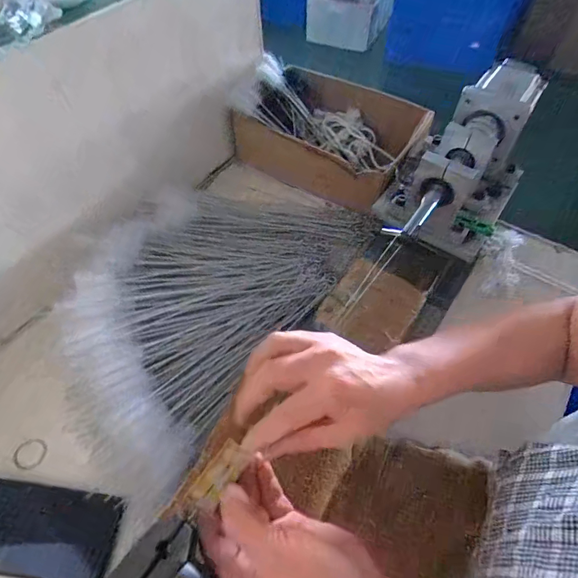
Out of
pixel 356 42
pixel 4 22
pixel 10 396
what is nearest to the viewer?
pixel 10 396

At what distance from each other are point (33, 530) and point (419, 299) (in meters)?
0.489

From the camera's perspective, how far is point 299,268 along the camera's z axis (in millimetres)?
541

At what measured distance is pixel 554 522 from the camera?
24.0 centimetres

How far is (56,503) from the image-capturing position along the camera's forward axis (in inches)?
16.09

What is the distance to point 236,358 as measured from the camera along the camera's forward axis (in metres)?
0.451

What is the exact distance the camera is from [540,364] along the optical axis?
1.179 ft

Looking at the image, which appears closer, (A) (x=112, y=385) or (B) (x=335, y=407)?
(B) (x=335, y=407)

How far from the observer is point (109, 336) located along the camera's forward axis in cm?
41.6

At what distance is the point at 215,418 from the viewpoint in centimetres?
41.6

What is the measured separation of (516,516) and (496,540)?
0.022m

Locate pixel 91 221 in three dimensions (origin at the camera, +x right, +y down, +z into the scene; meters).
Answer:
(-0.251, -0.086, 0.509)

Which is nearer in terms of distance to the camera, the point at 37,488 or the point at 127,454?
the point at 127,454

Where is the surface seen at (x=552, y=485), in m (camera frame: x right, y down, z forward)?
(0.172, 0.128, 0.261)

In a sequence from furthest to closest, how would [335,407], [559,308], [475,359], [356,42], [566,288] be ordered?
[356,42] → [566,288] → [559,308] → [475,359] → [335,407]

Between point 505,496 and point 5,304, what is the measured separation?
56.6cm

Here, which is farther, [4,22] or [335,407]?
[4,22]

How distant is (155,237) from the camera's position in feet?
1.745

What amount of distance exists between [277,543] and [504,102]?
548 mm

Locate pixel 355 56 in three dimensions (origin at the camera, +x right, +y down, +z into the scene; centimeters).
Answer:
(41.1, -142.8, 245.9)

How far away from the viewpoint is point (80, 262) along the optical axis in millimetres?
470

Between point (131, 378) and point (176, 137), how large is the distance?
41.6 centimetres

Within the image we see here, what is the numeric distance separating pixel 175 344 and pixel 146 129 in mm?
377
